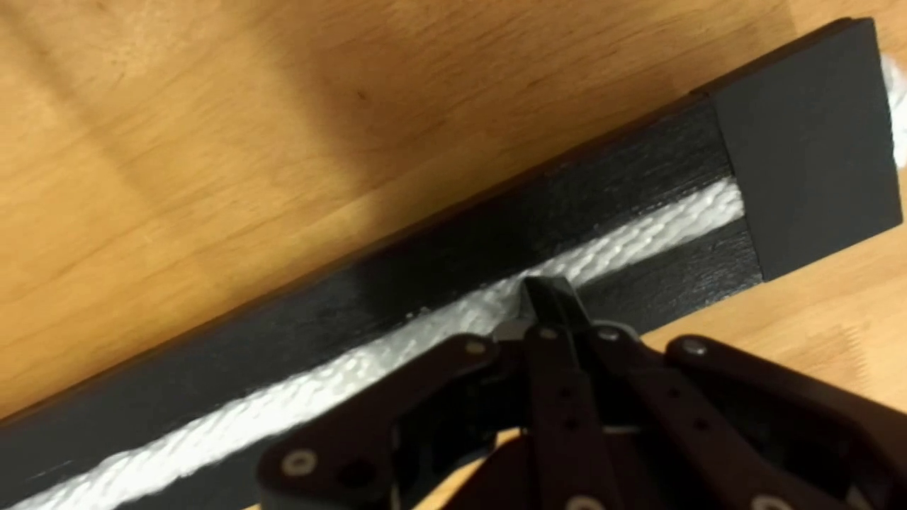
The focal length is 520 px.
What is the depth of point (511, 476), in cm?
8.5
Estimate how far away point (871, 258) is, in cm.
22.9
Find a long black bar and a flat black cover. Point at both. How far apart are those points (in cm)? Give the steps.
Long black bar: at (453, 263), depth ~ 16.1 cm
Flat black cover: at (808, 156), depth ~ 15.4 cm
Gap in the image plane ~ 11.0 cm
Depth gap = 16.1 - 15.4 = 0.7 cm
Distance = sqrt(gap in the image plane**2 + depth gap**2) = sqrt(11.0**2 + 0.7**2) = 11.0 cm
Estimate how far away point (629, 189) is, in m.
0.155
